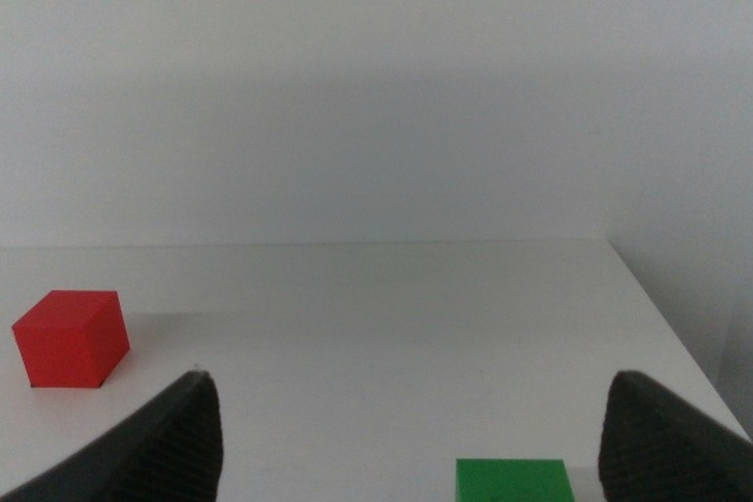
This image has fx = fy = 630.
Suppose you stand behind the camera facing the same way. Which shoulder, right or left, is the red cube at column 69, row 332 farther from?
1. left 2. right
Answer: 2.
Going from the top of the image toward the bottom, which do you get to later: the red cube at column 69, row 332 or the green cube at column 494, row 480?
1. the red cube 2. the green cube
Answer: 2.
If you ran a tape measure from the lens to each object, which of the green cube at column 494, row 480 or the red cube at column 69, row 332 would give the larger reading?
1. the red cube 2. the green cube
Answer: 1.
A rope from the camera is just long enough to reach the green cube at column 494, row 480. Would it reach the red cube at column 69, row 332 too?
1. no 2. yes
Answer: 1.
Which side of the green cube at column 494, row 480, right or left, should a spoon go if it must sit between the green cube at column 494, row 480 and the red cube at column 69, row 332 in the picture?
1. right 2. left
Answer: 2.
Relative to the green cube at column 494, row 480, is the camera's pointing error a leftward one?
1. yes 2. no
Answer: 1.
